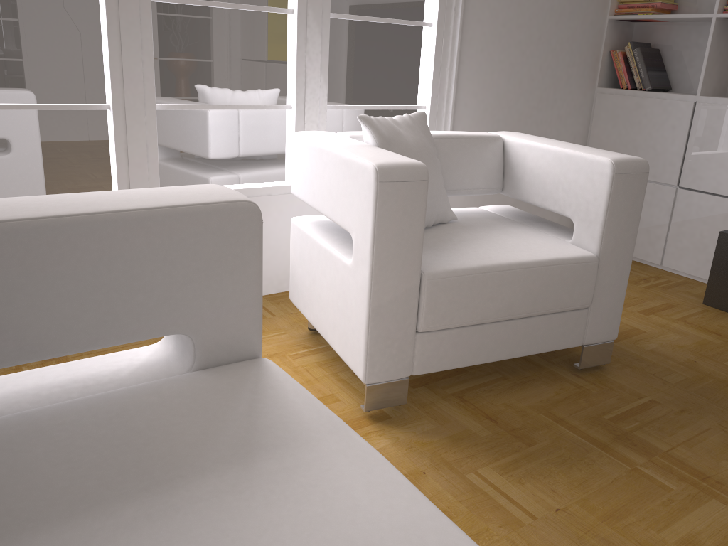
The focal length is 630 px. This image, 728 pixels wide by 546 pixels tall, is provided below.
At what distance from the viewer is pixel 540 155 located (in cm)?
251

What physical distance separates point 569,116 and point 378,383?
2.62 meters

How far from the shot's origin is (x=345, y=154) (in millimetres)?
2002

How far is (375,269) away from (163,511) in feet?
3.70

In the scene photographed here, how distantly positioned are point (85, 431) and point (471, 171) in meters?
1.97

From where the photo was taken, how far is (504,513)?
1.67 metres

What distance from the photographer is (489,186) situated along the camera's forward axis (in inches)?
107

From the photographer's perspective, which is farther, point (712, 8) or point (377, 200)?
point (712, 8)

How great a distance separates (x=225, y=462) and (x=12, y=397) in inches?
18.5

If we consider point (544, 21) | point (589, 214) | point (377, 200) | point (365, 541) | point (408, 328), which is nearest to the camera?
point (365, 541)

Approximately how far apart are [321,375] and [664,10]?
3108 mm

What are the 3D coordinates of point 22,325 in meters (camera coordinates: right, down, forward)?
(-0.58, 0.11, 1.06)

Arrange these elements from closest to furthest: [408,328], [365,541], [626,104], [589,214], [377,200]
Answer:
1. [365,541]
2. [377,200]
3. [408,328]
4. [589,214]
5. [626,104]

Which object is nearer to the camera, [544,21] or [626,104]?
[544,21]

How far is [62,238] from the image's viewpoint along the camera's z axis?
1.06 m

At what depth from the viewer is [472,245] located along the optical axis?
2259mm

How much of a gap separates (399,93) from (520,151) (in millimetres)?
871

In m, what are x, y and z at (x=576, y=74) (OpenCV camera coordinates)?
(1.31, -1.14, 3.88)

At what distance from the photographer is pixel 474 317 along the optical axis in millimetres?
2096

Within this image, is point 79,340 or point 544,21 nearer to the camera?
point 79,340

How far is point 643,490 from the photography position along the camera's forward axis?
5.87ft

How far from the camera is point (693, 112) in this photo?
3.53m

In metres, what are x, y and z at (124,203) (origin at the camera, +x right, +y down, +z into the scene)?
(-0.43, -0.10, 1.14)
